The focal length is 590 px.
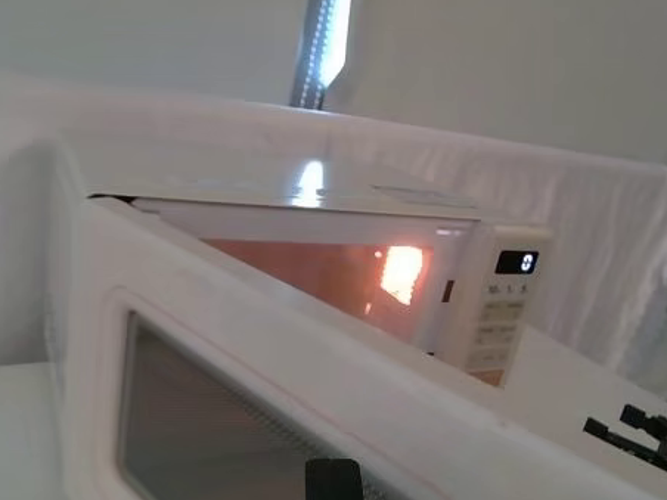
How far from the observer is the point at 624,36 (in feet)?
4.806

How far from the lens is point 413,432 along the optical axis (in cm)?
22.8

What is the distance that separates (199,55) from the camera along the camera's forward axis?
0.909 metres

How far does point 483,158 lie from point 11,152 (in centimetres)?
70.6

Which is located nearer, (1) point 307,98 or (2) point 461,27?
(1) point 307,98

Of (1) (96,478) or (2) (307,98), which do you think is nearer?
(1) (96,478)

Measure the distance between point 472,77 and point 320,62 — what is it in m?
0.368

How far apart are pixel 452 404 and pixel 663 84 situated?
67.42 inches

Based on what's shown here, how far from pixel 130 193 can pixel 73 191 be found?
0.180ft

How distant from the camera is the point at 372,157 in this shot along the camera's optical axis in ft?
2.829

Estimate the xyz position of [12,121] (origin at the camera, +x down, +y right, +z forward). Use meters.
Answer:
(-0.135, -0.337, 0.595)

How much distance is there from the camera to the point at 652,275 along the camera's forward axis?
1.431 meters

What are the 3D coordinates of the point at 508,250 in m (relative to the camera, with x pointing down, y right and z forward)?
(0.000, 0.161, 0.554)

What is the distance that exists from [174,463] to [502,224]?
0.358 m

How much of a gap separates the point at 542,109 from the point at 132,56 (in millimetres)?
942

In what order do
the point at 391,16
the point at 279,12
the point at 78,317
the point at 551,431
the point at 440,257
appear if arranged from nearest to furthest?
the point at 551,431
the point at 78,317
the point at 440,257
the point at 279,12
the point at 391,16

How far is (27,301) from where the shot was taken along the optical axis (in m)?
0.656

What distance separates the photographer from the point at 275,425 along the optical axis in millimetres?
283

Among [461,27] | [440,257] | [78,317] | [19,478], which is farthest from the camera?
[461,27]

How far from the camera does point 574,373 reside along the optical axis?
0.887 meters

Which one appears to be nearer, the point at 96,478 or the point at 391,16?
the point at 96,478

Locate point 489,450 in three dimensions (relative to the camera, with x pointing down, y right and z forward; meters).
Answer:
(0.071, 0.055, 0.208)

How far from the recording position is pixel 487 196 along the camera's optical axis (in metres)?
1.025
